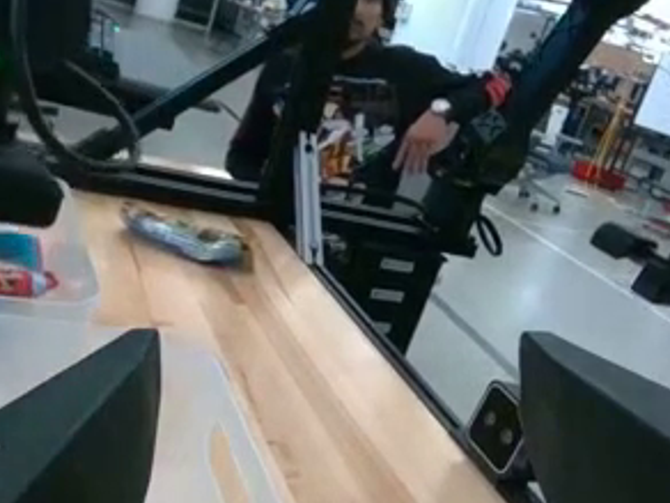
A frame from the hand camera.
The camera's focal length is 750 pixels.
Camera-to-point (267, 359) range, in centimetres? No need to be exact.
56
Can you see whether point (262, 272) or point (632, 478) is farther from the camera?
point (262, 272)
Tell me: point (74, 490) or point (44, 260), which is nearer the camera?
point (74, 490)
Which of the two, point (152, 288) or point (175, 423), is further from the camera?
point (152, 288)
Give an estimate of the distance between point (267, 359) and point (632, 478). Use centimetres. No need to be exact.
49
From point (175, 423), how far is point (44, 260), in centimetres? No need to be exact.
15
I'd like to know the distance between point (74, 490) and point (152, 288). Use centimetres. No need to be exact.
55
